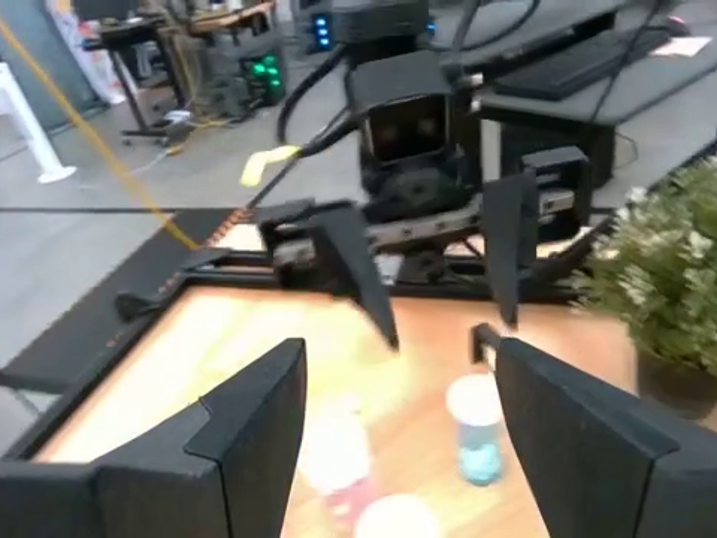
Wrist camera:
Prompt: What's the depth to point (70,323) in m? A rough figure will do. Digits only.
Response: 2.3

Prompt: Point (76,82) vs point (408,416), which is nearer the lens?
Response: point (408,416)

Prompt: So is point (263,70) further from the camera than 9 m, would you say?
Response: no

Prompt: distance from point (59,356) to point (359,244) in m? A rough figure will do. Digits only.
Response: 2.3

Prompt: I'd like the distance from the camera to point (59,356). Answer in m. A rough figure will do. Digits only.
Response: 2.1

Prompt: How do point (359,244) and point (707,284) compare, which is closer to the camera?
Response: point (359,244)

